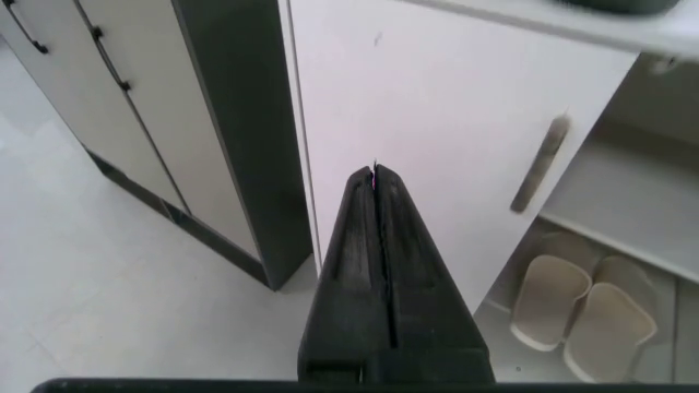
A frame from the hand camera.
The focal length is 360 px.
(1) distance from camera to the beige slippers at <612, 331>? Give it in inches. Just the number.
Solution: 20.4
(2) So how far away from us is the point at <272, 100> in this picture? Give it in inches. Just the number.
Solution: 26.1
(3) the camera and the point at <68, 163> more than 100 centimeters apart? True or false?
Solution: True.
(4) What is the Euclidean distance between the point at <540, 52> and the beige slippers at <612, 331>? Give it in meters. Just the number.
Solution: 0.479
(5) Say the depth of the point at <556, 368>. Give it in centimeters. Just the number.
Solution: 71.2
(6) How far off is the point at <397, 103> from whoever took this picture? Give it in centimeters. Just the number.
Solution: 34.2
